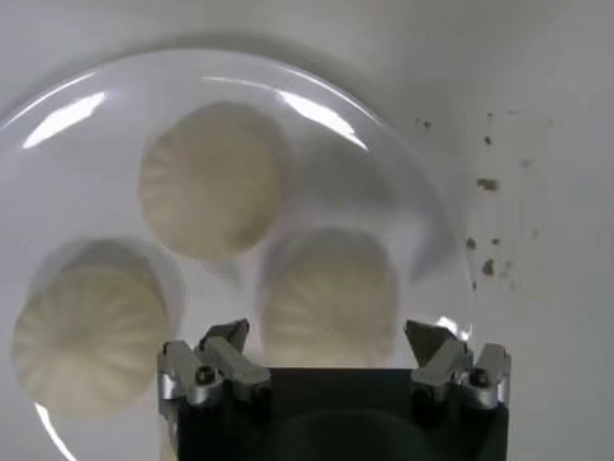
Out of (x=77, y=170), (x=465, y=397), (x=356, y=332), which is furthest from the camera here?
(x=356, y=332)

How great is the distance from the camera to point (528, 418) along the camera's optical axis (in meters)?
0.277

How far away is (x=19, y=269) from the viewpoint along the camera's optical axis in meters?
0.233

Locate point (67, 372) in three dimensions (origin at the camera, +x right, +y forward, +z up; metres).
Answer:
(-0.119, 0.204, -0.071)

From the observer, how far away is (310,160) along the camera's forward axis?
0.831 feet

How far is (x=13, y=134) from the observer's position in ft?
0.721

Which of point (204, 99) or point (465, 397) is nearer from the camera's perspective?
point (465, 397)

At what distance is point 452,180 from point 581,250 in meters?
0.104

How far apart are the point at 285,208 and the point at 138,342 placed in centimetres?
11.1

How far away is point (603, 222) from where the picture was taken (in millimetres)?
283

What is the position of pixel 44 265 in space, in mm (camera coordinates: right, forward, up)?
(-151, 237, -20)

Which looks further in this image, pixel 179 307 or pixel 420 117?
pixel 420 117

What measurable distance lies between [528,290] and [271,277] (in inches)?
6.82

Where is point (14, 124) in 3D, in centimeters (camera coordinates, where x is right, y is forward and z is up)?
(-15.5, 21.9, 5.6)

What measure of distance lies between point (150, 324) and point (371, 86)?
197 mm

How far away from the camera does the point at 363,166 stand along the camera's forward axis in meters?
0.253

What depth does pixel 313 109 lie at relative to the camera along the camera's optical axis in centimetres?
24.5

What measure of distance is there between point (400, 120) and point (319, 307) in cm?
13.1

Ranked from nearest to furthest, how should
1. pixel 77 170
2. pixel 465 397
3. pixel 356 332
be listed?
pixel 465 397 → pixel 77 170 → pixel 356 332

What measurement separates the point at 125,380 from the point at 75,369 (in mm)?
25

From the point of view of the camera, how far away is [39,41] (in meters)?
0.246

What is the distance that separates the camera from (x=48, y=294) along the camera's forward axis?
0.216 meters

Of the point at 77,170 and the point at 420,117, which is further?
the point at 420,117
